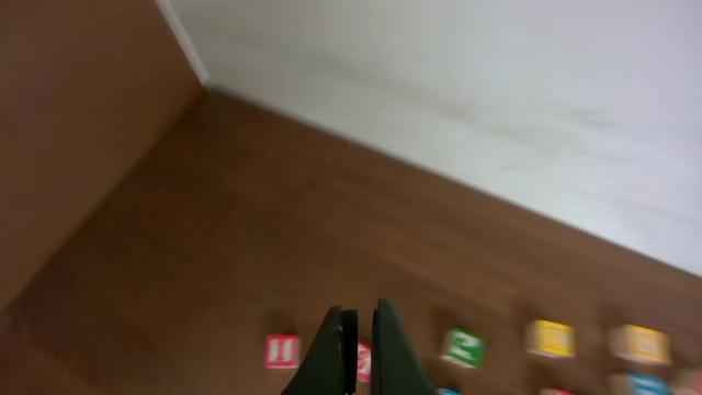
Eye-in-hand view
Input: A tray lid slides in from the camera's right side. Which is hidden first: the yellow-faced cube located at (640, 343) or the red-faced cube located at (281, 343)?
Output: the yellow-faced cube
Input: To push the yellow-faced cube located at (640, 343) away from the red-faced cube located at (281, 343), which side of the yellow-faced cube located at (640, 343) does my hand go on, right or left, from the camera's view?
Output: left
